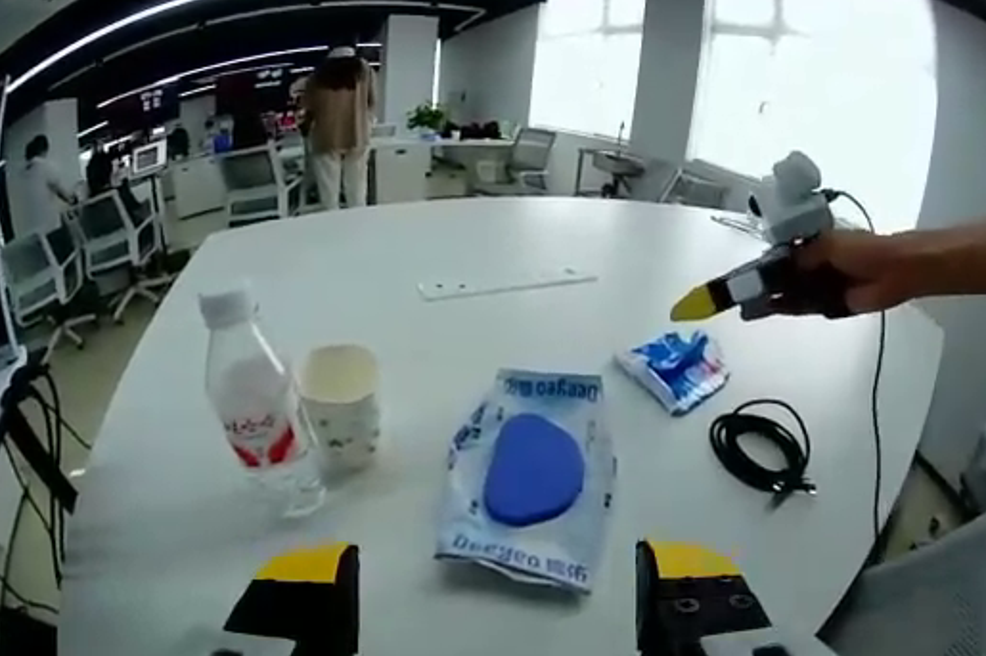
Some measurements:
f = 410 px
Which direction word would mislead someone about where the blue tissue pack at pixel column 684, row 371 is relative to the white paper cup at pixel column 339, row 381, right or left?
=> left
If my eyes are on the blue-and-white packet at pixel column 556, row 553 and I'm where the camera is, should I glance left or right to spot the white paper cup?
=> left
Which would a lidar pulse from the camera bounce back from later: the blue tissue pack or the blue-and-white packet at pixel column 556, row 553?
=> the blue tissue pack
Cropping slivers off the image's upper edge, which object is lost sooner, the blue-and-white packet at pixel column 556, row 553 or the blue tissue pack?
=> the blue tissue pack
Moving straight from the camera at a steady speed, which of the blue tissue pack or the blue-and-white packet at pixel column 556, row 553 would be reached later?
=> the blue tissue pack
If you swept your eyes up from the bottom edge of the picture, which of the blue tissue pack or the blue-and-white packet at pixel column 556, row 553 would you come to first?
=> the blue-and-white packet
